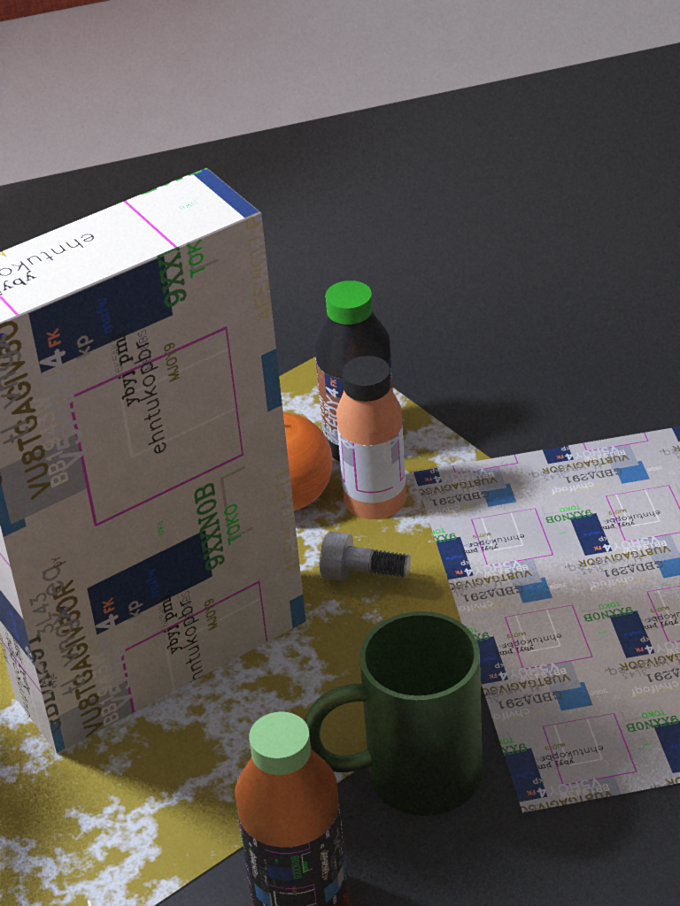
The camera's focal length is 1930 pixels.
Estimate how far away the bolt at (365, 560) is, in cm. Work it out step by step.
Actual size ≈ 5.7 cm
Endpoints: (321, 554), (410, 566)
Apparent size = √((410 − 321)² + (566 − 554)²) = 90 px
Depth = focal length × actual size / apparent size = 1930 × 5.7 / 90 = 122.2 cm
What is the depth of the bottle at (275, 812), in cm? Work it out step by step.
Actual size ≈ 5.2 cm
Endpoints: (238, 816), (339, 806)
Apparent size = √((339 − 238)² + (816 − 806)²) = 101 px
Depth = focal length × actual size / apparent size = 1930 × 5.2 / 101 = 99.4 cm
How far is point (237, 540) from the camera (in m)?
1.135
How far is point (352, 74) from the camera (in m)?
3.063
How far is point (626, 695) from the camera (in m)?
1.150
